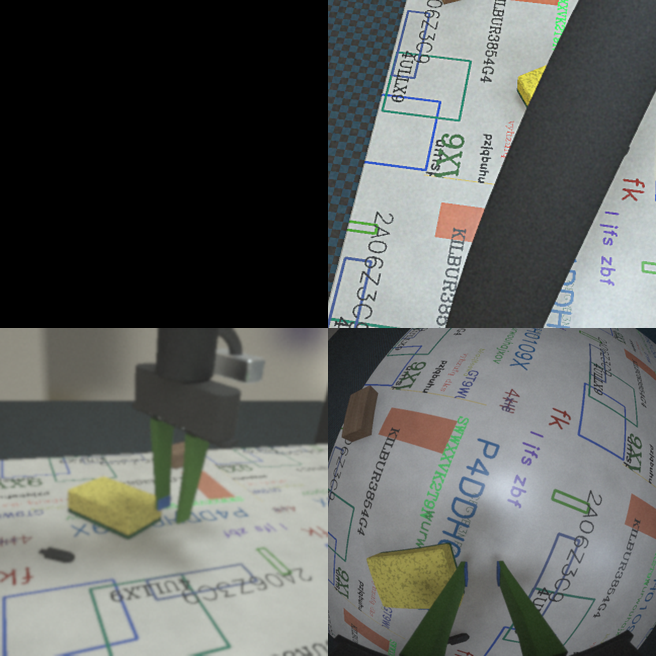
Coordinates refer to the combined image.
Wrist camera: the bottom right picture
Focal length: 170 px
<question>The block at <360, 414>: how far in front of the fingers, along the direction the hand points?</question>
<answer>Approximately 3.0 cm.</answer>
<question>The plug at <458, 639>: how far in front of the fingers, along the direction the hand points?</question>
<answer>Approximately 1.6 cm.</answer>
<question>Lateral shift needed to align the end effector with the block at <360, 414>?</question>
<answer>16.5 cm left.</answer>
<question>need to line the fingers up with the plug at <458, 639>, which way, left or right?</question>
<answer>Left.</answer>
